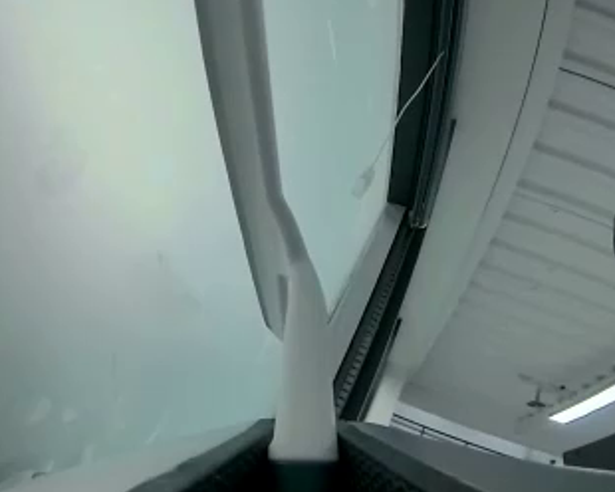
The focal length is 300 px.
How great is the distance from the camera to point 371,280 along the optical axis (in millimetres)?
605

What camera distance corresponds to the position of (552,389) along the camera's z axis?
7.975ft

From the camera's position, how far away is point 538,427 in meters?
2.955

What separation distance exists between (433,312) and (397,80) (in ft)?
6.904

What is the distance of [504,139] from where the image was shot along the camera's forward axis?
4.059 ft

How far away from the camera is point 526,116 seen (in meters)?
1.141

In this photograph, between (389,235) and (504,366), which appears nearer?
(389,235)

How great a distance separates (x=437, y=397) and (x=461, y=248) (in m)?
2.920

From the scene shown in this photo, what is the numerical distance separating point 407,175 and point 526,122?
3.257 feet

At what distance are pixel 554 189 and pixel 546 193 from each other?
5.0 centimetres

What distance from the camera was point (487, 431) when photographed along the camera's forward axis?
377.2cm

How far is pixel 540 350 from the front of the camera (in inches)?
86.35

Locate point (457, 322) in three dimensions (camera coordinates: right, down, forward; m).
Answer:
(1.343, 0.663, 2.454)

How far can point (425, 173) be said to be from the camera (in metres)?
0.626

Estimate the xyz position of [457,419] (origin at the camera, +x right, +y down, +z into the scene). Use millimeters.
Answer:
(2346, 2641, 3889)

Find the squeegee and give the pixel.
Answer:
[239,72]

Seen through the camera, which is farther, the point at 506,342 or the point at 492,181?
the point at 506,342

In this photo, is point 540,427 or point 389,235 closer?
point 389,235
